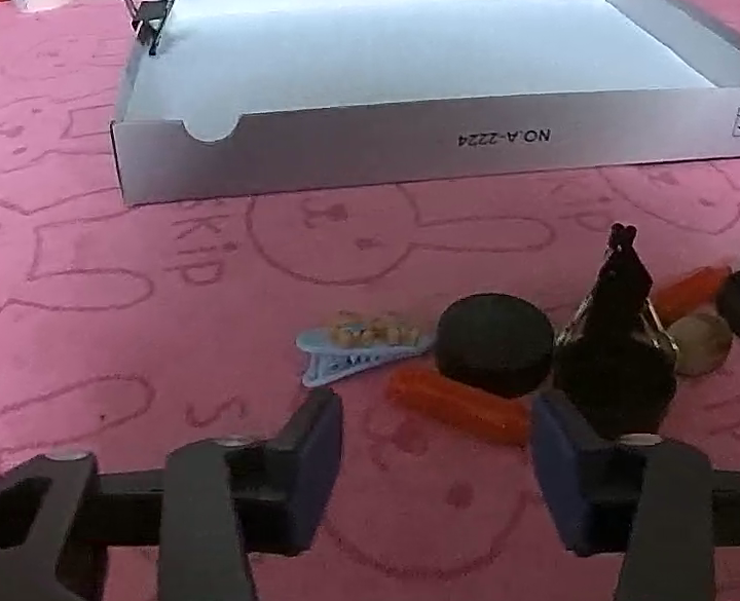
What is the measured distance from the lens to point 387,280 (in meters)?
0.251

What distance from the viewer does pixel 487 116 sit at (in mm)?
282

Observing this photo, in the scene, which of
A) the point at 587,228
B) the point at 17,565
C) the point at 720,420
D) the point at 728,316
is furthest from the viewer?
the point at 587,228

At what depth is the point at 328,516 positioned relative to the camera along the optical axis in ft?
0.595

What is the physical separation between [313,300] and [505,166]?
0.104 meters

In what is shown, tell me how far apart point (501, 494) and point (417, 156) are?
14.8 centimetres

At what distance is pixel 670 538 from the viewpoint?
0.074 m

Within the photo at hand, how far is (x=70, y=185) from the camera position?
0.976 ft

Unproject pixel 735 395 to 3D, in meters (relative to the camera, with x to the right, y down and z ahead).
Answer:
(0.106, 0.030, 0.207)

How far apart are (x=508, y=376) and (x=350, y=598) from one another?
0.074 metres

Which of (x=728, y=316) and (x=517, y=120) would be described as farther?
(x=517, y=120)

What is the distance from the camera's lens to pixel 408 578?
0.552 ft

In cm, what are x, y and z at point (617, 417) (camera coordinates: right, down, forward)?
(6.5, 3.2, 19.5)

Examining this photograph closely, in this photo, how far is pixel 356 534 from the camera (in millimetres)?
177

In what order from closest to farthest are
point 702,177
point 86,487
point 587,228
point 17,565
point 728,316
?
point 17,565 → point 86,487 → point 728,316 → point 587,228 → point 702,177

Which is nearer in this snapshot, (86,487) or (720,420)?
(86,487)

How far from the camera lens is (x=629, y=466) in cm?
9.9

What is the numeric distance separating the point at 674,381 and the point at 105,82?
1.048 feet

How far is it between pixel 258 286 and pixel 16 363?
0.271 feet

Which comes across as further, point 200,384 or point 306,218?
point 306,218

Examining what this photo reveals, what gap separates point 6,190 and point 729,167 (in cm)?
31.5

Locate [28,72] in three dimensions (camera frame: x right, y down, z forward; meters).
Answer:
(-0.199, -0.125, 0.397)

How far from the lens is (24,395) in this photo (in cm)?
20.9
